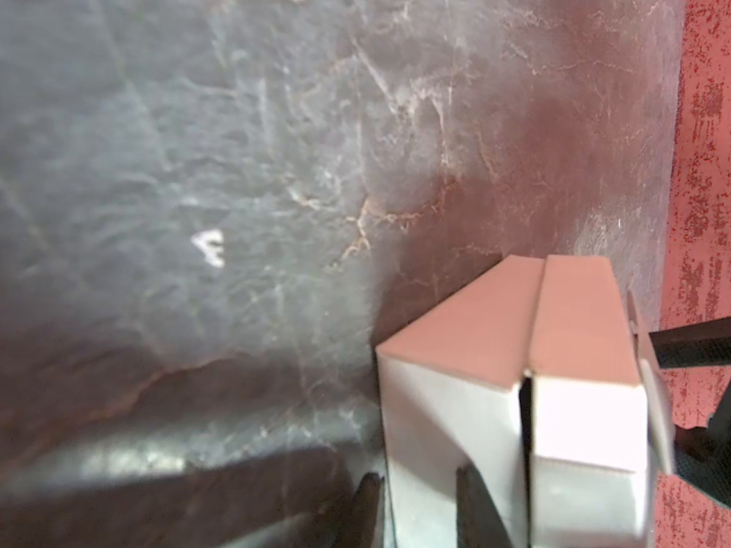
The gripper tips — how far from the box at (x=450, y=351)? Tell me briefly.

About 3.0 centimeters straight-line.

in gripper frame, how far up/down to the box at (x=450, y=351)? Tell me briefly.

It's 2.7 centimeters up.

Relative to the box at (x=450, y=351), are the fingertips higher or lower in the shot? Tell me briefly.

In the shot, the fingertips appear lower than the box at (x=450, y=351).

